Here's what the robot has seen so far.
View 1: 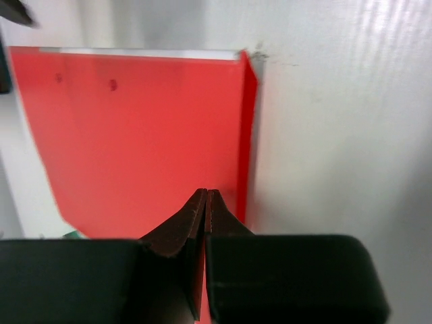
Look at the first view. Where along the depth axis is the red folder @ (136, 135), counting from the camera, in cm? Maybe 20.1 cm.
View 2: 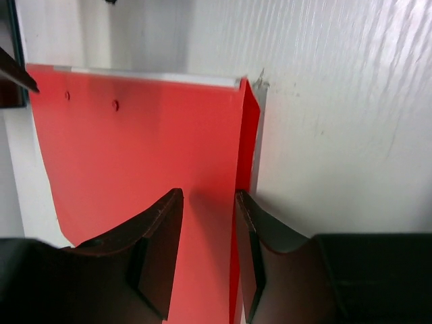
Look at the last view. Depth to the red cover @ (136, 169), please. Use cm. The depth is 20.0 cm.
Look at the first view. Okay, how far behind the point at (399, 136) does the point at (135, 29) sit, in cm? The point at (135, 29) sits 7.8 cm further back.
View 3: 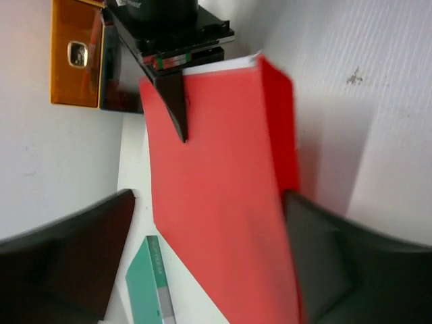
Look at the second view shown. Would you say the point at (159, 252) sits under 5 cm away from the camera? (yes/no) No.
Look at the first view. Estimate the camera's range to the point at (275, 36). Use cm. Estimated at 12.9 cm.
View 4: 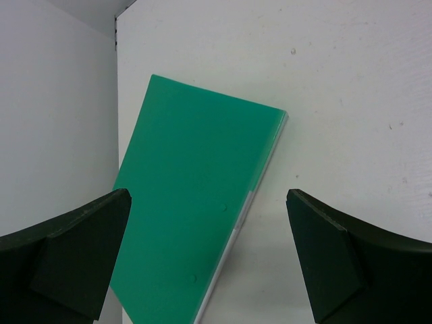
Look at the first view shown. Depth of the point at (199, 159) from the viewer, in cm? Approximately 16.9 cm.
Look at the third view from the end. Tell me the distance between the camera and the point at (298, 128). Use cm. Close to 12.4 cm.
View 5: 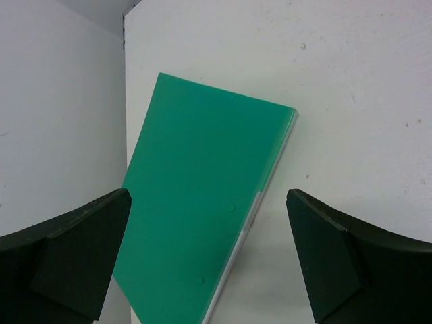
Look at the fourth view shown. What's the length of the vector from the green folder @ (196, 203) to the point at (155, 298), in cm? They're about 13.1 cm apart.
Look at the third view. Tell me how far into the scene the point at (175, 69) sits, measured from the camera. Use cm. Depth: 20.3 cm.
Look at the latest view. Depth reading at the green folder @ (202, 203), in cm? Maybe 29.3 cm.
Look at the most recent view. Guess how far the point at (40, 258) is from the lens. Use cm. Somewhere near 7.6 cm.
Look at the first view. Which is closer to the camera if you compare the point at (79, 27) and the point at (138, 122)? The closer one is the point at (138, 122).
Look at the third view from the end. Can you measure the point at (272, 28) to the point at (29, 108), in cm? approx 62.1 cm
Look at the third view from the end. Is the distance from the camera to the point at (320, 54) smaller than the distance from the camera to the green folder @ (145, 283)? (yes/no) Yes.
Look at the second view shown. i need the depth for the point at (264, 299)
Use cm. 6.4 cm, roughly.
